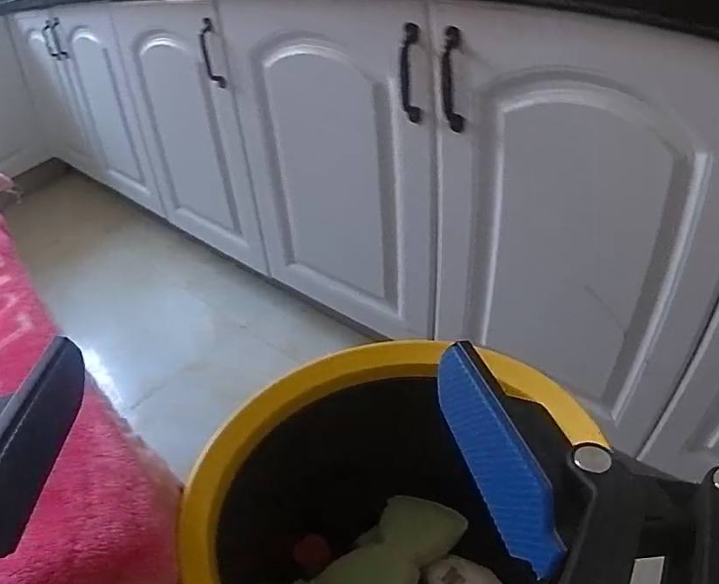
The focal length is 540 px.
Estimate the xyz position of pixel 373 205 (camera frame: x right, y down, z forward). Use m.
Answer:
(0.021, -0.127, 0.788)

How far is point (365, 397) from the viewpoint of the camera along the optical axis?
15.68 inches

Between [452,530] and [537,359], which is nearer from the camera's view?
[452,530]

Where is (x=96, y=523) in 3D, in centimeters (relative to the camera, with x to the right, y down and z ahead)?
(-13.1, 12.8, 23.8)

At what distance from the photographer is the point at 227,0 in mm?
712

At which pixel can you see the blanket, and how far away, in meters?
(23, 335), 0.344 meters

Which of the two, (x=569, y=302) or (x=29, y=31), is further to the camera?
(x=29, y=31)

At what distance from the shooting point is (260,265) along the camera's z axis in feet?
3.669

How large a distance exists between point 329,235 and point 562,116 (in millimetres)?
479

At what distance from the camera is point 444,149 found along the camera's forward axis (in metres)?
0.641

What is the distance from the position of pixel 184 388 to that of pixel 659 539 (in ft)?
3.409

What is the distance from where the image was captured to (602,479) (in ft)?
0.280

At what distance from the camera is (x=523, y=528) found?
3.52 inches

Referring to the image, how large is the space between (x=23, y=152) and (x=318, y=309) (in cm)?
130.6

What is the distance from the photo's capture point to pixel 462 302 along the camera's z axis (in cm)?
78.4

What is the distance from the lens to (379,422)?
16.40 inches

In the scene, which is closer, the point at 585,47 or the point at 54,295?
the point at 585,47

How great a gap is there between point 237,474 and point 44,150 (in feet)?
5.957

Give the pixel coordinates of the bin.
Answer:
[204, 518]
